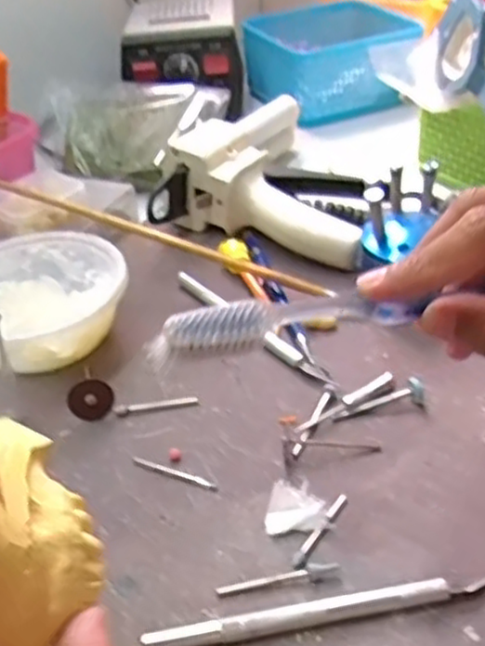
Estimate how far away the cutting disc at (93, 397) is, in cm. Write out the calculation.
Endpoints: (66, 399), (114, 399)
Real span ~ 2.4 cm
Span in pixels = 114 - 66 = 48 px
Focal length ~ 710 px
Distance = focal length * real span / span in pixels = 710 * 2.4 / 48 = 35.5 cm
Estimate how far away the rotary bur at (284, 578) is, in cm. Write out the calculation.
Endpoints: (215, 589), (339, 568)
Real span ~ 5.0 cm
Span in pixels = sqrt((339 - 215)**2 + (589 - 568)**2) = 126 px
Distance = focal length * real span / span in pixels = 710 * 5.0 / 126 = 28.2 cm
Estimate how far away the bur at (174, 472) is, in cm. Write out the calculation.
Endpoints: (132, 459), (217, 488)
Real span ~ 4.2 cm
Span in pixels = sqrt((217 - 132)**2 + (488 - 459)**2) = 90 px
Distance = focal length * real span / span in pixels = 710 * 4.2 / 90 = 33.1 cm
